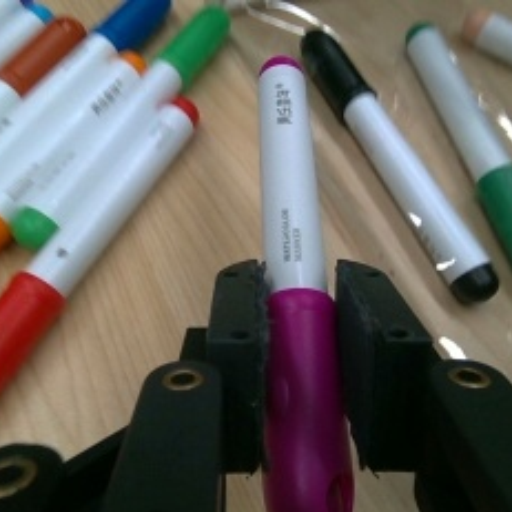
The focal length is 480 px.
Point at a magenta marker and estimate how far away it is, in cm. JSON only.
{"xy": [306, 475], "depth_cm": 8.2}
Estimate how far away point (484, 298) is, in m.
0.159
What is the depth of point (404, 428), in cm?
7.8
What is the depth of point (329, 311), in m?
0.101
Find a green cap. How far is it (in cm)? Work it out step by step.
Pixel: (198, 38)
Opposite edges: (182, 28), (211, 55)
Size in the image = sqrt((211 - 182)^2 + (55 - 28)^2) = 40 px
Physical size: about 1.6 cm
Distance = focal length * physical size / size in the image = 480 * 1.6 / 40 = 19.2 cm
